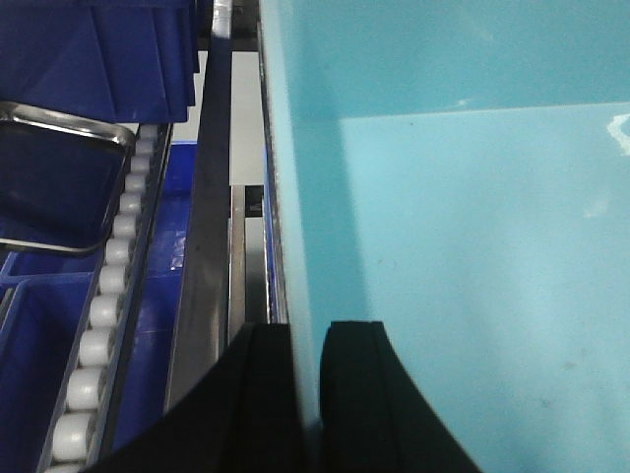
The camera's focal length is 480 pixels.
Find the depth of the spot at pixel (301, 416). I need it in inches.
3.2
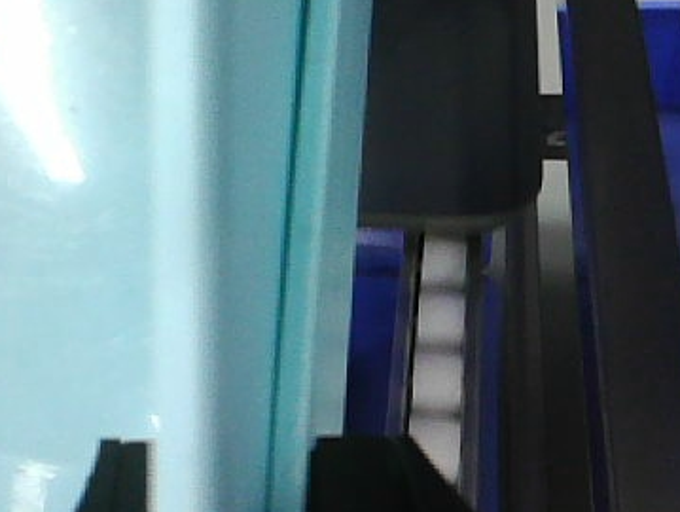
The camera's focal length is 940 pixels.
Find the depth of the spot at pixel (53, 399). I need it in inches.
7.2
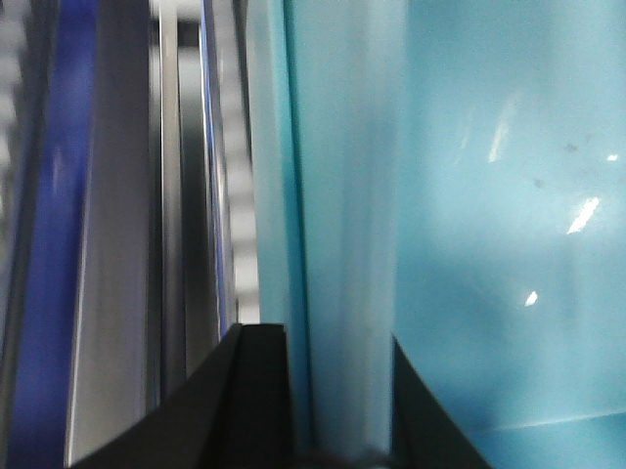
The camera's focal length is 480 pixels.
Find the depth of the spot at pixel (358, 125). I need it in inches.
2.8
